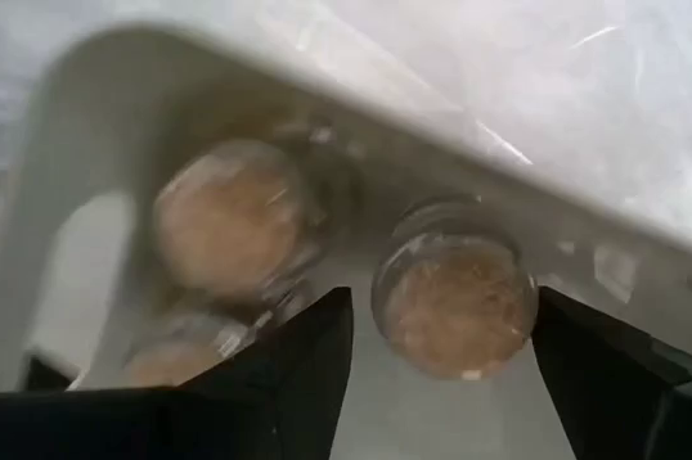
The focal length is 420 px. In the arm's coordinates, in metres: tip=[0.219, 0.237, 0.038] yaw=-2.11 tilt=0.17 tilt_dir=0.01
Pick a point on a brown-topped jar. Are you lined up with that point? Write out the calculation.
Brown-topped jar: pixel (453, 298)
Spot straight below the gripper: (445, 304)
Error right in the image ≈ 0.002 m
Error up in the image ≈ 0.008 m
Image right, in the arm's axes = (cos(yaw), sin(yaw)) = (cos(-2.11), sin(-2.11)) = (-0.513, -0.858)
Image up, in the arm's axes = (-sin(yaw), cos(yaw)) = (0.858, -0.513)
Move = error right * image right + error up * image up = 0.002 * (-0.513, -0.858) + 0.008 * (0.858, -0.513) = (0.006, -0.006) m
New position = tip + move = (0.219, 0.237) + (0.006, -0.006) = (0.225, 0.231) m
Length of the move = sqrt(0.006^2 + (-0.006)^2) = 0.008 m
Lined up (within 0.02 m)? 0.008 < 0.02, so yes
